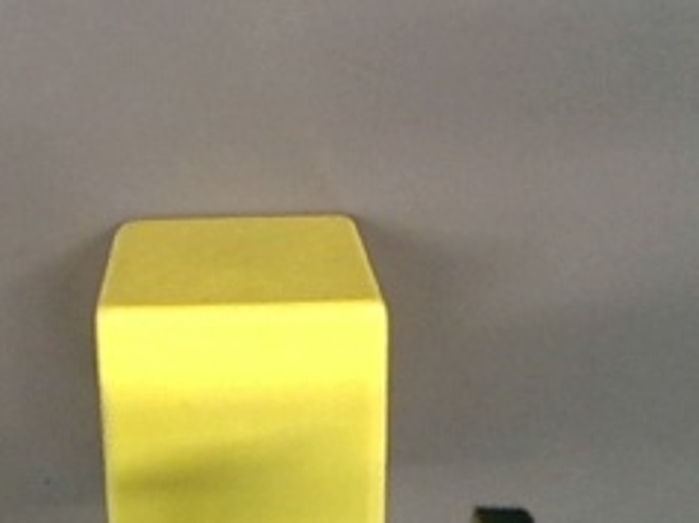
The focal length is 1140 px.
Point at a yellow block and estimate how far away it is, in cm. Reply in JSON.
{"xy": [245, 339], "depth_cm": 19.2}
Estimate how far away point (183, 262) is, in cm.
21.1
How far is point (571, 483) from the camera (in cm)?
25.0
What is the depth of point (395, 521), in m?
0.252
